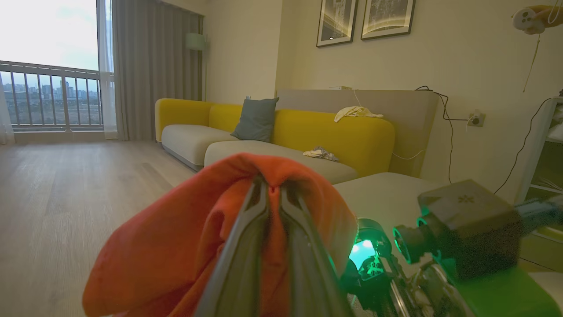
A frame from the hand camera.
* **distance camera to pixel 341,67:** 203.4 centimeters.
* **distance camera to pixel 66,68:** 251.8 centimeters.
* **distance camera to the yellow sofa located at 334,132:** 156.3 centimeters.
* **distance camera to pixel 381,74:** 177.5 centimeters.
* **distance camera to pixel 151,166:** 206.0 centimeters.
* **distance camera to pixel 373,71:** 181.7 centimeters.
